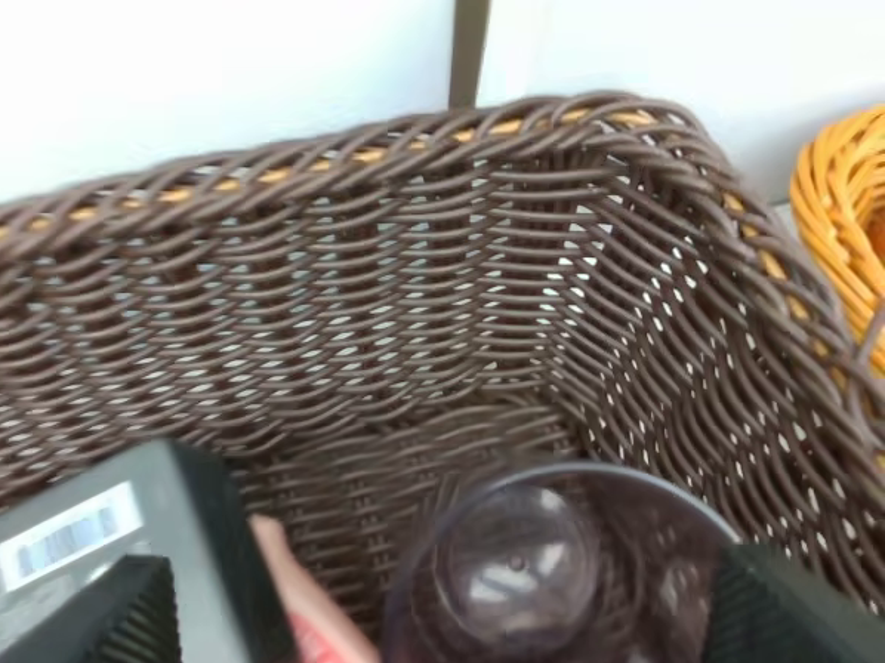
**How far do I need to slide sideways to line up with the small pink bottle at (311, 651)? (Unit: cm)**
left 2.9

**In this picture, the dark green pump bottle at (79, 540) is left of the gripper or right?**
left

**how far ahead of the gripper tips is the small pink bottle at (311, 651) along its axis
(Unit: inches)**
2.7

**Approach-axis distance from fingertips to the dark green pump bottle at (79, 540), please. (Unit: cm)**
6.0

